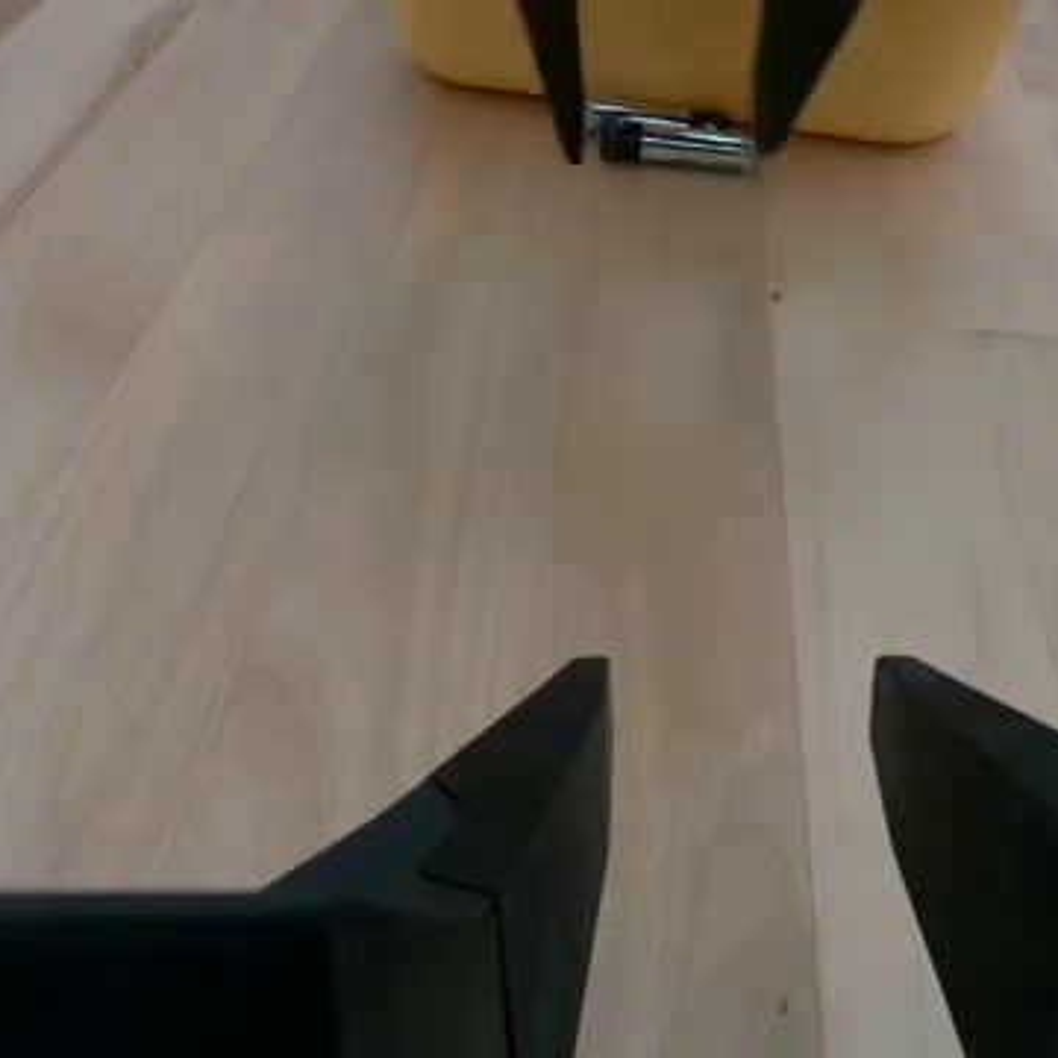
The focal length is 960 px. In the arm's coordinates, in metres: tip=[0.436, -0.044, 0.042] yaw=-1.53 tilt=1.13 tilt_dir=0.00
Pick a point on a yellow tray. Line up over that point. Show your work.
Yellow tray: pixel (668, 48)
Spot straight below the gripper: (702, 860)
Gap right in the image ≈ -0.006 m
Gap up in the image ≈ 0.215 m
Image right, in the arm's axes = (cos(yaw), sin(yaw)) = (cos(-1.53), sin(-1.53)) = (0.041, -0.999)
Image up, in the arm's axes = (-sin(yaw), cos(yaw)) = (0.999, 0.041)
Move = gap right * image right + gap up * image up = -0.006 * (0.041, -0.999) + 0.215 * (0.999, 0.041) = (0.215, 0.015) m
Target = tip + move = (0.436, -0.044) + (0.215, 0.015) = (0.651, -0.029) m
Distance to move = sqrt(0.215^2 + 0.015^2) = 0.216 m
Lined up already (within 0.02 m)? 0.216 >= 0.02, so no
